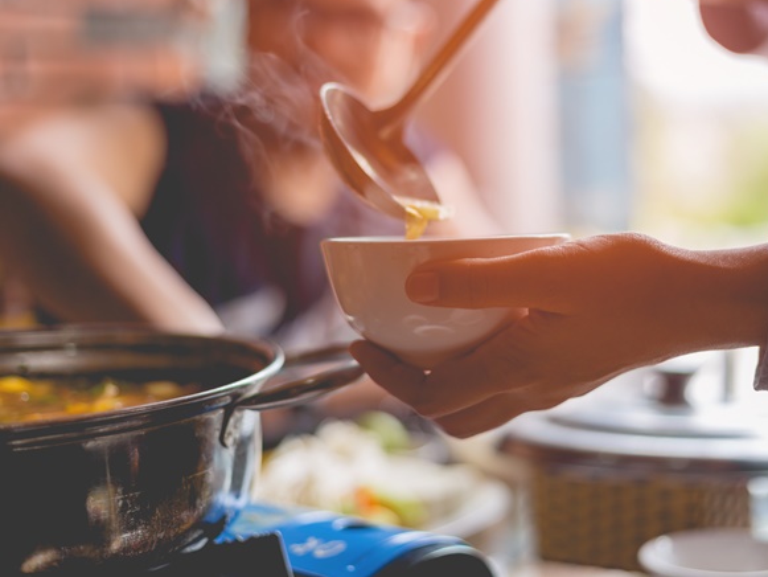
Please tell me the depth of the white ceramic bowl seen at (393,309) as seen from the camera. (Unit: cm) The depth is 65.4 cm.
How far back from the lens is the ladle bowl seen at (370,154), in cm? Close to 76.5 cm.
Please compare the surface at (7,238) and the surface at (715,424) and say which is nearer to the camera. The surface at (715,424) is nearer the lens.
